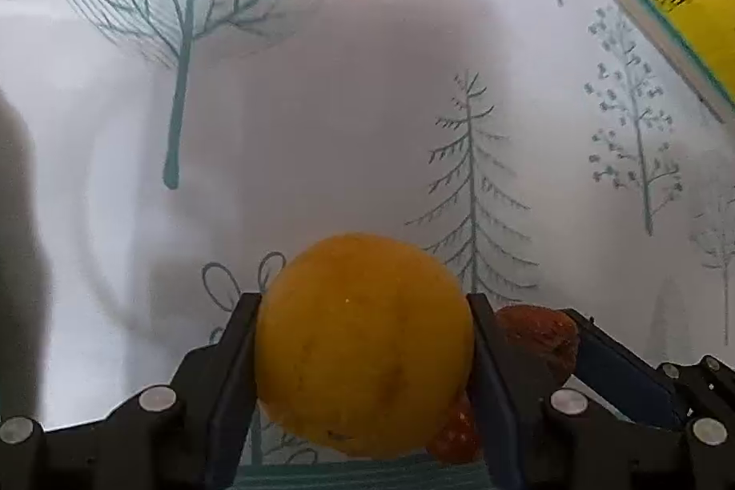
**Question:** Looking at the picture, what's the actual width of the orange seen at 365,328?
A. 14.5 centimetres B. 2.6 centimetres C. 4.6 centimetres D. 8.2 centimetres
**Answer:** C

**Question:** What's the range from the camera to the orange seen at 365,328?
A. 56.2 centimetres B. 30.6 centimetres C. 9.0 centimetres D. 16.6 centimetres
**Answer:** C

